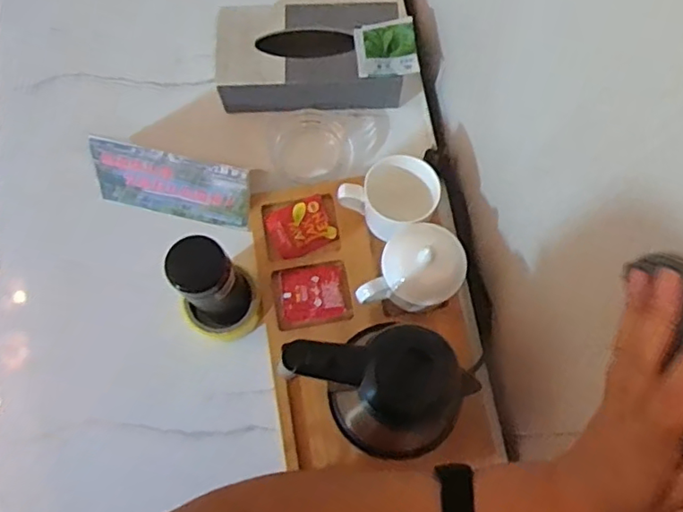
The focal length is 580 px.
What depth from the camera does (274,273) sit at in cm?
73.0

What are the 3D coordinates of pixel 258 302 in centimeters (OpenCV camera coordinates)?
(-10.1, 5.6, 71.0)

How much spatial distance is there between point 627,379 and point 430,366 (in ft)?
0.597

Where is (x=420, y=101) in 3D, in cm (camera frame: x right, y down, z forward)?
(11.3, -22.2, 83.6)

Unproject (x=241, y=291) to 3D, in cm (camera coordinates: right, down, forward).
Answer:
(-12.2, 4.3, 71.3)

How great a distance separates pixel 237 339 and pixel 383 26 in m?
0.449

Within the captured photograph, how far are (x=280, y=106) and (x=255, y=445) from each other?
1.435 ft

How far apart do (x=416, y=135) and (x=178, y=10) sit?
57.0 cm

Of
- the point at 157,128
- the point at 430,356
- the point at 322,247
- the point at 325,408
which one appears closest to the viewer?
the point at 430,356

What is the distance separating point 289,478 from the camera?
409mm

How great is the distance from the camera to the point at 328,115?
78.5 cm

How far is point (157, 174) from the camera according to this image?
74.2cm

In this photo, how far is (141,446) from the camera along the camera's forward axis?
2.466 feet

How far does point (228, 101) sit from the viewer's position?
79.9 cm

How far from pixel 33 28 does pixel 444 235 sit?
729 mm

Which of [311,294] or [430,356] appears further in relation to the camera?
[311,294]

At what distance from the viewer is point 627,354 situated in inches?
13.65

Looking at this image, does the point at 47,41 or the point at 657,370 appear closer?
the point at 657,370

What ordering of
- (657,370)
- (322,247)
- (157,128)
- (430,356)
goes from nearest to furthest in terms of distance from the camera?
(657,370)
(430,356)
(322,247)
(157,128)

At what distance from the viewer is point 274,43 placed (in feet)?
2.566

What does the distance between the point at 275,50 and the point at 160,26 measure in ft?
1.367

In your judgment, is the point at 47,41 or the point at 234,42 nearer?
the point at 234,42

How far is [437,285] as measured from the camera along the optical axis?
0.633 metres
